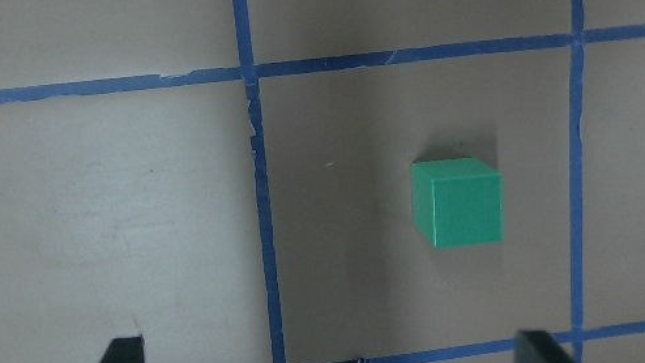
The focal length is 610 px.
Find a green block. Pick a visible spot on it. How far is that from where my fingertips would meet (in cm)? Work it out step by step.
Where the fingertips would meet: at (324, 347), depth ≈ 16.0 cm
Green block: at (458, 192), depth ≈ 40.5 cm
Forward = object depth − fingertip depth = 40.5 − 16.0 = 24.5 cm
Right of the fingertips ≈ 10.9 cm
Down from the fingertips ≈ -1.6 cm
Total distance = √(forward² + right² + down²) = √(24.5² + 10.9² + (-1.6)²) = 26.9 cm
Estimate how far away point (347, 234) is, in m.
0.46
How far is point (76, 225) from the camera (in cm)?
44.2
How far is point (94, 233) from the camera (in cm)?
44.4
